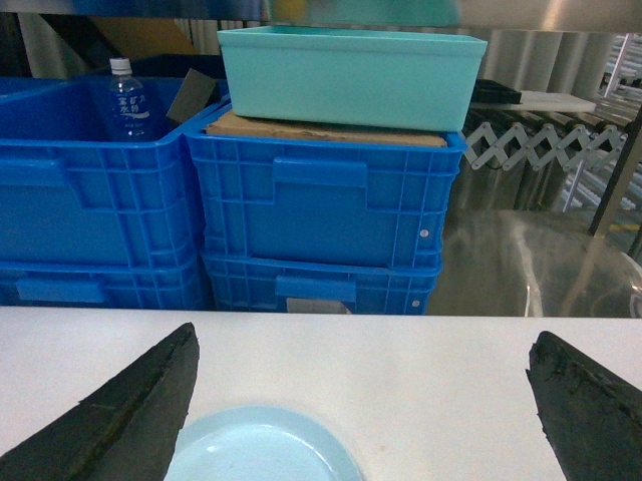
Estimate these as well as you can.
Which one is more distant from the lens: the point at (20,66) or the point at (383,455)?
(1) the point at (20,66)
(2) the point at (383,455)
1
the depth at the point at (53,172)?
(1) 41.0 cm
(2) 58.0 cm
1
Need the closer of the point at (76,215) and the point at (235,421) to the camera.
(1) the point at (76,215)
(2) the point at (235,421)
2
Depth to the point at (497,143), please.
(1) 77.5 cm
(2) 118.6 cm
2
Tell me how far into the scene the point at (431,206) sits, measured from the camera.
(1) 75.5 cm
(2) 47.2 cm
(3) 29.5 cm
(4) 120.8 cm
2
